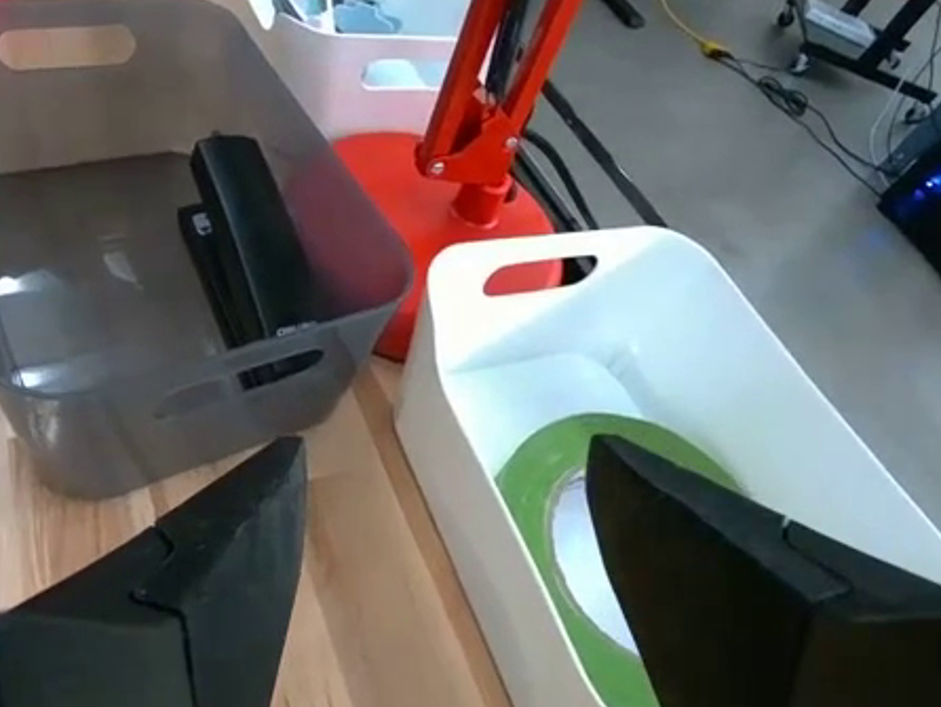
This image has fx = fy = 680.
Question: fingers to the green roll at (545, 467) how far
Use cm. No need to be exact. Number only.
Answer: 17

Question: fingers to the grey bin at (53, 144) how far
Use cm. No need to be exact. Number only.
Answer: 30

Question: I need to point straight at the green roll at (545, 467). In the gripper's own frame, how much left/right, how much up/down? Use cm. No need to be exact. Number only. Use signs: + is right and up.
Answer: [5, -8]

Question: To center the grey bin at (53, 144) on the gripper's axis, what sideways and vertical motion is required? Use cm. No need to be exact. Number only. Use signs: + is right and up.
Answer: [-17, 3]

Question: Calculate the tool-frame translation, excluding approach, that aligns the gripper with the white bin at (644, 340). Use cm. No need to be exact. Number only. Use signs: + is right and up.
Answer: [11, -6]

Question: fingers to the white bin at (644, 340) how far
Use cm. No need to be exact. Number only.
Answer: 24

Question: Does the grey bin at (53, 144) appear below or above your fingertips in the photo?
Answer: above

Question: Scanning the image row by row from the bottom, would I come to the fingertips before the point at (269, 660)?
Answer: no

